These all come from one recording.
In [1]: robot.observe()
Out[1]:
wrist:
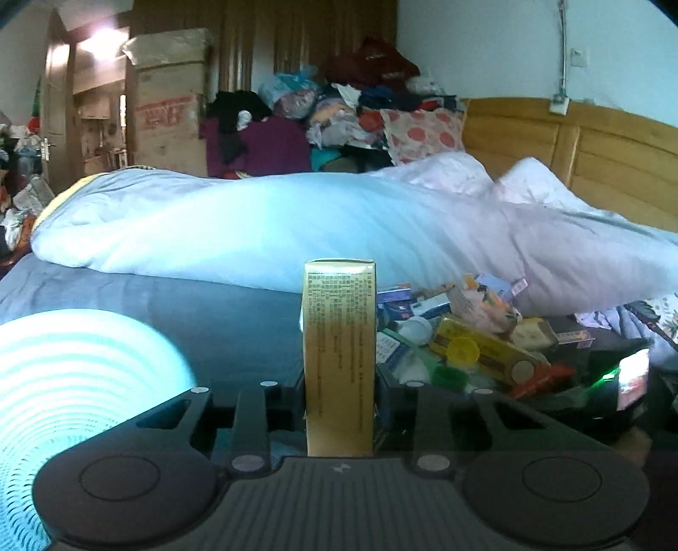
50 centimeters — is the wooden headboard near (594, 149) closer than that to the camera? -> nope
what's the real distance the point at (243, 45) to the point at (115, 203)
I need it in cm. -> 166.9 centimeters
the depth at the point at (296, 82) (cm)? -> 156.3 centimeters
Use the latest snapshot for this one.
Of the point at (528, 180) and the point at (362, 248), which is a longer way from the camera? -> the point at (528, 180)
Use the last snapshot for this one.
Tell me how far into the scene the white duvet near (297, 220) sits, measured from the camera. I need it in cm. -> 54.7 centimeters
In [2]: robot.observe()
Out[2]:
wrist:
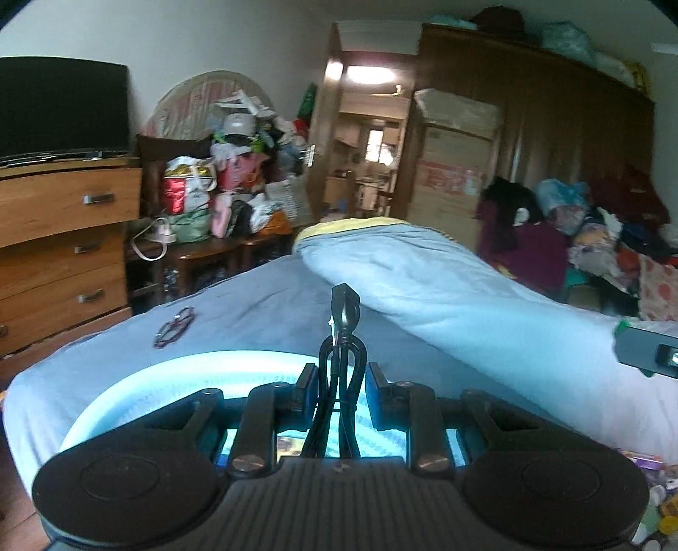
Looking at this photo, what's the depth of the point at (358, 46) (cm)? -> 240.1 centimeters
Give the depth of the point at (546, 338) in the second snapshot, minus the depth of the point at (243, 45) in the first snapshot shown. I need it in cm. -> -98.6 centimeters
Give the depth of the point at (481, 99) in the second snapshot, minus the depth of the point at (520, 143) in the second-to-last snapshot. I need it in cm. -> 72.7 centimeters
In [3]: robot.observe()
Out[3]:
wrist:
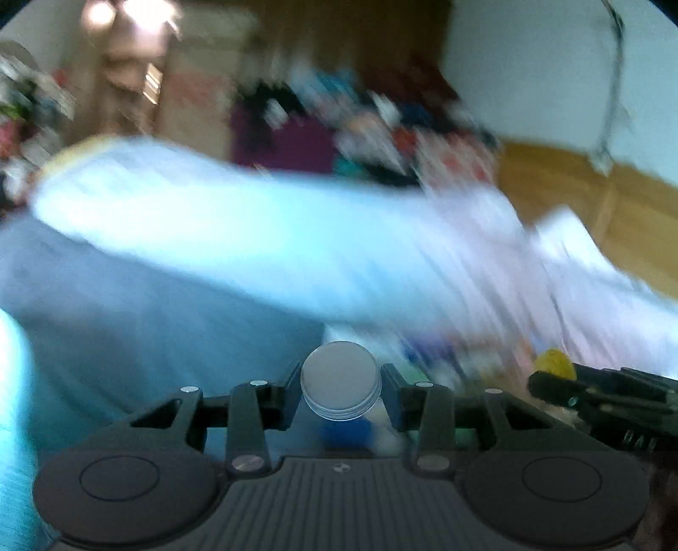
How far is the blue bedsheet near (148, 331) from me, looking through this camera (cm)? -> 36.2 centimeters
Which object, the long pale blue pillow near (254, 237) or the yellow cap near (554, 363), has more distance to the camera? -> the long pale blue pillow
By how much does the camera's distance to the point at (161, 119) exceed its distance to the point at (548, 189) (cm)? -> 19.5 centimeters
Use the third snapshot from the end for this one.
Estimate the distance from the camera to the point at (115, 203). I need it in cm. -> 69.7 centimeters
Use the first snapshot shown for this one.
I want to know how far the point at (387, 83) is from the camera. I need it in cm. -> 158.7 centimeters
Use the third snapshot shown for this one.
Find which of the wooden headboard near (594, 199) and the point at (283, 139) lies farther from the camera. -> the point at (283, 139)
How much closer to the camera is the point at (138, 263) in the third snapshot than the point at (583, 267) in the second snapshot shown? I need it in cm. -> 97.3 centimeters
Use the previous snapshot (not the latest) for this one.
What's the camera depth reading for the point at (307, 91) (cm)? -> 249.0 centimeters
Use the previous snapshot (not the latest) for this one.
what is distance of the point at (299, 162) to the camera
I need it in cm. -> 226.8 centimeters
